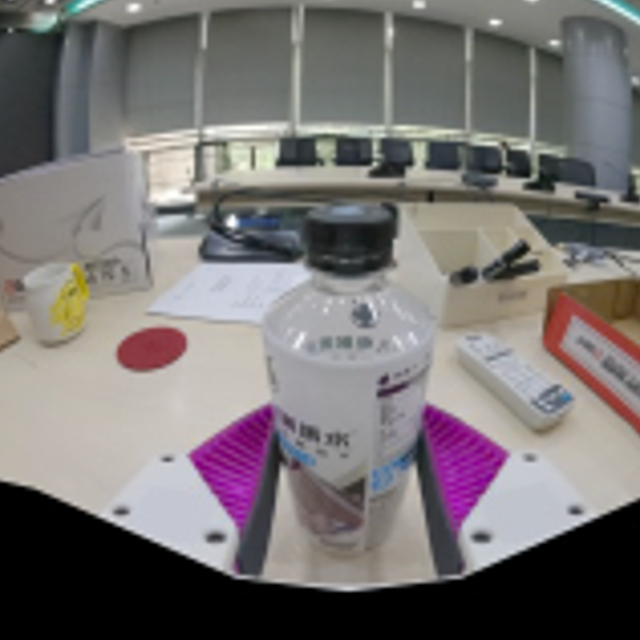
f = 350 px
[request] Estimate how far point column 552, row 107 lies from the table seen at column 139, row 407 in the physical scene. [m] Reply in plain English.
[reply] The real-world distance between the table seen at column 139, row 407 and point column 552, row 107 is approximately 7.19m.
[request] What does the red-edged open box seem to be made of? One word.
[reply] Cardboard
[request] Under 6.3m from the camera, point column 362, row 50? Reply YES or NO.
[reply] YES
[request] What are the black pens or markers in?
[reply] The black pens or markers are in the cream-coloured box.
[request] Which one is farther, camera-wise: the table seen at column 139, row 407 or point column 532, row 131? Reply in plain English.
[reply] Measured from the camera, the farther of the table seen at column 139, row 407 and point column 532, row 131 is point column 532, row 131.
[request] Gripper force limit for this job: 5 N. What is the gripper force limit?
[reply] The gripper force limit is 5 N.
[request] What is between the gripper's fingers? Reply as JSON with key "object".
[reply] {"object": "bottle"}
